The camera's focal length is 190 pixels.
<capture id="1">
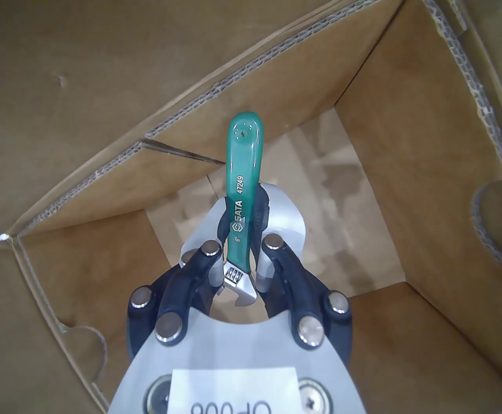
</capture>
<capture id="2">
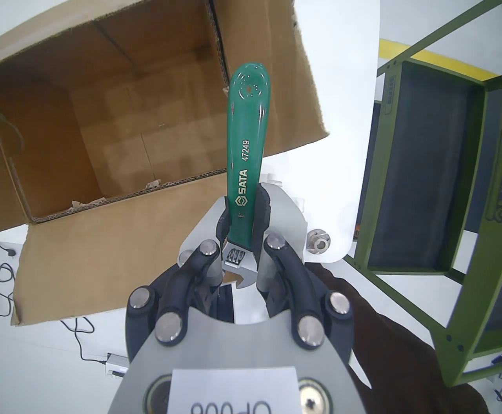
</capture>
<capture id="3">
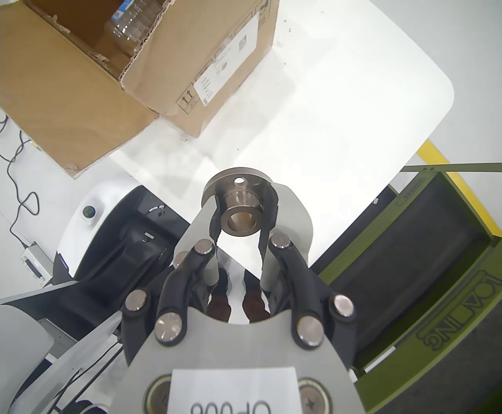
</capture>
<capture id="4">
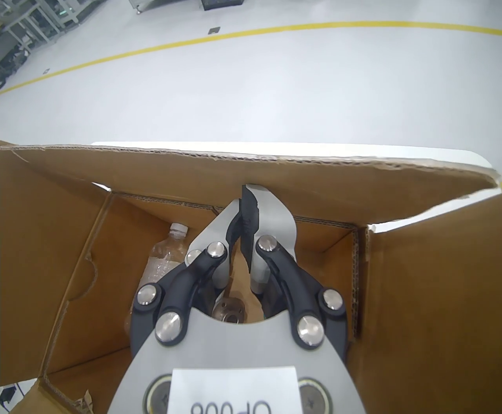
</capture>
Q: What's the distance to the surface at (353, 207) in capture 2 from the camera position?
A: ~0.399 m
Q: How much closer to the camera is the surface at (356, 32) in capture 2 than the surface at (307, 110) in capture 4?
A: 0.872 m
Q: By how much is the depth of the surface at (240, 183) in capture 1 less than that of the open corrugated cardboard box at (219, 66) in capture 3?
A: 0.088 m
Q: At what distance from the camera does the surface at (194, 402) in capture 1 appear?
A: ~0.061 m
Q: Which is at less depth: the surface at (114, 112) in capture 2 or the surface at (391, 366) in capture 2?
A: the surface at (114, 112) in capture 2
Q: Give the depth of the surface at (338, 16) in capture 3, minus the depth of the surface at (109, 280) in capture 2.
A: 0.156 m
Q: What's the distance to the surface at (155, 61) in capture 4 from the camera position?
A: ~1.840 m
